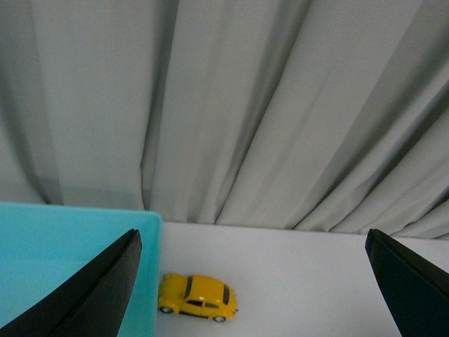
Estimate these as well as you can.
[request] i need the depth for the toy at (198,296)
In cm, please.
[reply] 34.6
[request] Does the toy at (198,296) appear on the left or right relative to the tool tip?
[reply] left
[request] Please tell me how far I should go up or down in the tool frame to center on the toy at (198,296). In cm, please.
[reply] 23.7 down
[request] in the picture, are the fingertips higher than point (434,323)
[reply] yes
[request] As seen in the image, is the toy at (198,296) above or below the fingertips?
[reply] below
